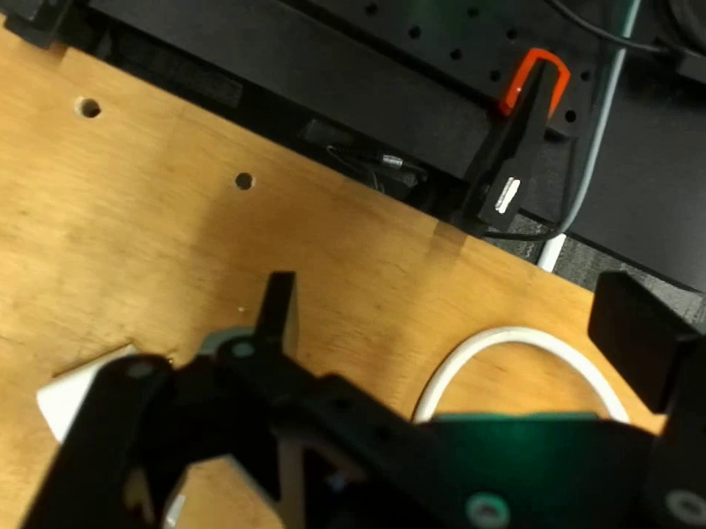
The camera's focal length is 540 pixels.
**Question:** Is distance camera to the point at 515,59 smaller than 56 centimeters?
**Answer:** yes

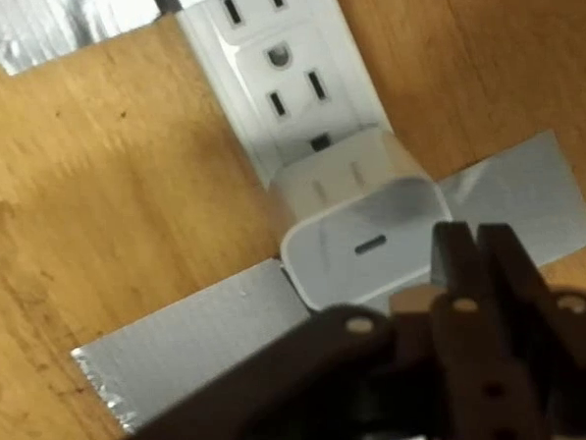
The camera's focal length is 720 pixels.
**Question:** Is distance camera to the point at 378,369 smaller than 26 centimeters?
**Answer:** yes

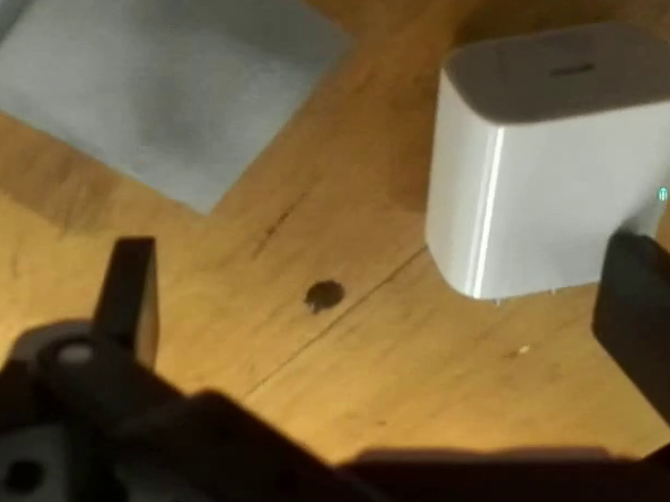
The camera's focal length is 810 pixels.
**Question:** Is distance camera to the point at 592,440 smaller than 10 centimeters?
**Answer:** no

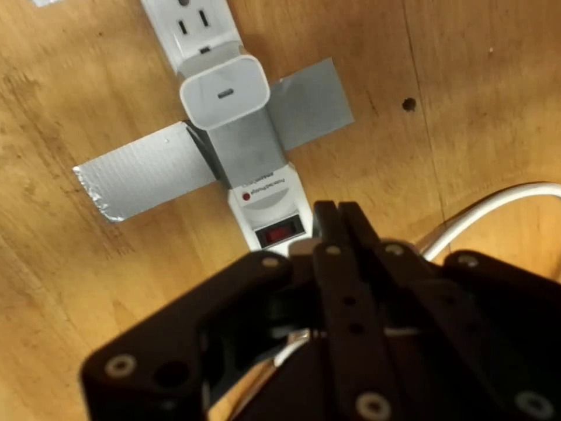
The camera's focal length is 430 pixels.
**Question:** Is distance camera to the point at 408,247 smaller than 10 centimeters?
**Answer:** no

